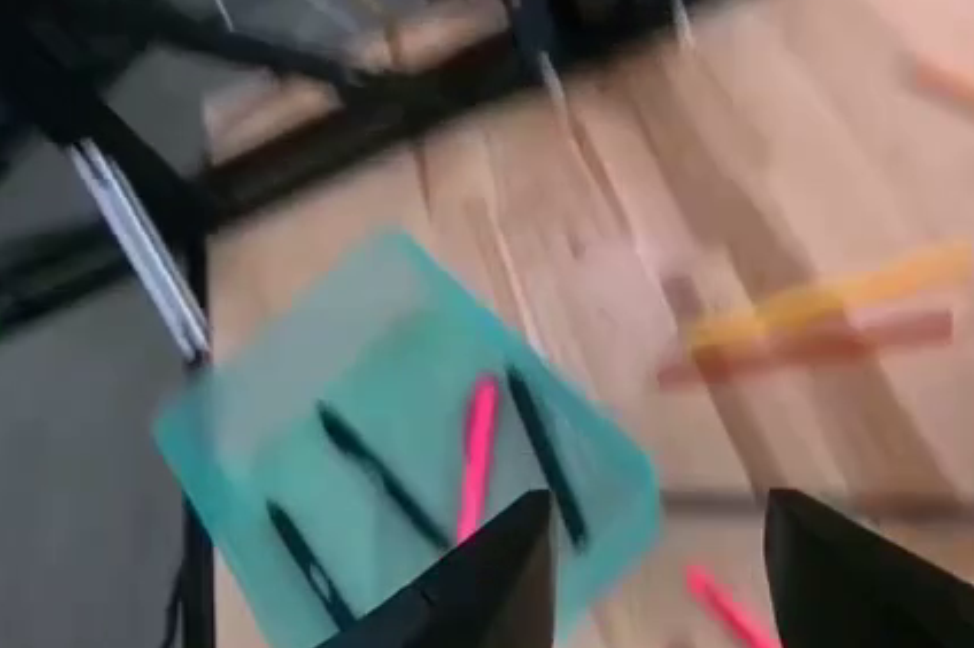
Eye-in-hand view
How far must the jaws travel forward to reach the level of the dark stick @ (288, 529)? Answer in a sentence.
It's 11.4 inches.
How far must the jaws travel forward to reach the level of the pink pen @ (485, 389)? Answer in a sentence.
It's 12.8 inches.
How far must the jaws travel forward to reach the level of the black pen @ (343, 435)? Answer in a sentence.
It's 13.1 inches.
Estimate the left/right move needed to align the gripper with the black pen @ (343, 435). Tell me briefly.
Around 6.8 inches to the left.
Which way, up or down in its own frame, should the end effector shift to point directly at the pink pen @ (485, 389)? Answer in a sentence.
Go down.
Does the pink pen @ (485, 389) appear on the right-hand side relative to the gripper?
Nope
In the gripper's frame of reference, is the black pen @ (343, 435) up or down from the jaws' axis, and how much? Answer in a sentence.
It's 5.3 inches down in the gripper's frame.
